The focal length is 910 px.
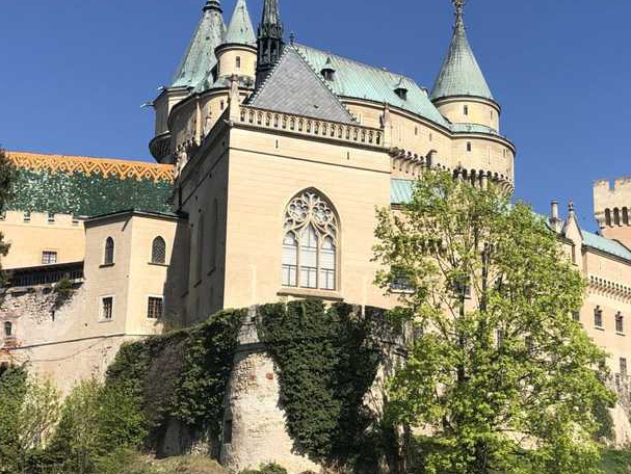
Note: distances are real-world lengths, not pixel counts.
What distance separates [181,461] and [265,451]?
3.42m

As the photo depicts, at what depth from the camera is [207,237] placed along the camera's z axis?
39238 millimetres

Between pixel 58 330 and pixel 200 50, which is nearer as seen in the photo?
pixel 58 330

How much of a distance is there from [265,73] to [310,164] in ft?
39.2

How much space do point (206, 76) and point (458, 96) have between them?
18.4 metres

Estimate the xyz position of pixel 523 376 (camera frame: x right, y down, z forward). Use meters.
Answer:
(6.25, 4.19, 26.68)

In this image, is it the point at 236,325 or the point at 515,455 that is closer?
the point at 515,455

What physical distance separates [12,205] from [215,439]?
83.0 ft

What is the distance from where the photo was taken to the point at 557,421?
26.5 meters

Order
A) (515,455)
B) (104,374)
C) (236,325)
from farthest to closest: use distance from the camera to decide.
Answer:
(104,374)
(236,325)
(515,455)

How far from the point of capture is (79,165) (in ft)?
183

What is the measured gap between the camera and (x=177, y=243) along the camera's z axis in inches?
1729

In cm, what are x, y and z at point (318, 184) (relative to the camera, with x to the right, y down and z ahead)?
(16, -212, 3742)

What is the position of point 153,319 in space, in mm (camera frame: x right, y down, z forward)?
(-7446, 3853, 42690)

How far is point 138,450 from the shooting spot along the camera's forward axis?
34.8 m

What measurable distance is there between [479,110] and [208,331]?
129 feet

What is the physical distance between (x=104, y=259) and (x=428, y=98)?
31583mm

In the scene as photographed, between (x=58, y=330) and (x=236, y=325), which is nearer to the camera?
(x=236, y=325)

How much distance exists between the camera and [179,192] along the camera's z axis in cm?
4713

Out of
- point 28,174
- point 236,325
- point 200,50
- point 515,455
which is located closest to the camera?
point 515,455

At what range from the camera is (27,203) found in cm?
5211

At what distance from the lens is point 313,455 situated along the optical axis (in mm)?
29502

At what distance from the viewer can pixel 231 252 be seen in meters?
35.7
